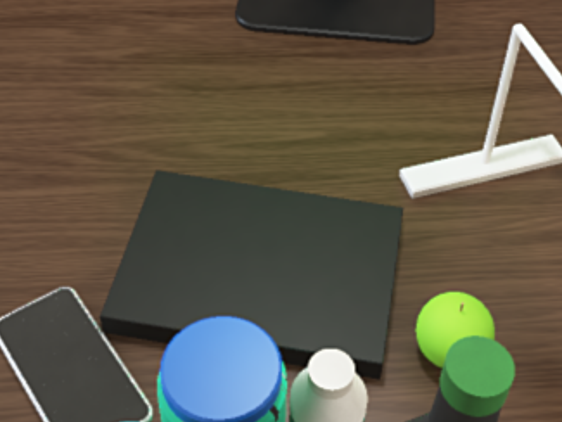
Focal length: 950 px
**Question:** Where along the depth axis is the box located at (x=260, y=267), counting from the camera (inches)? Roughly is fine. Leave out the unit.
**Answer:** 31

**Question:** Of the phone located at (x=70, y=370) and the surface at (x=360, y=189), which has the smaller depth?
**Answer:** phone located at (x=70, y=370)

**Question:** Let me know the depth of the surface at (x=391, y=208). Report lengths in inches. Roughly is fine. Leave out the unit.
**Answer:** 33

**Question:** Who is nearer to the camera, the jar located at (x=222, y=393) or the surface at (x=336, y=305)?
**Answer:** jar located at (x=222, y=393)

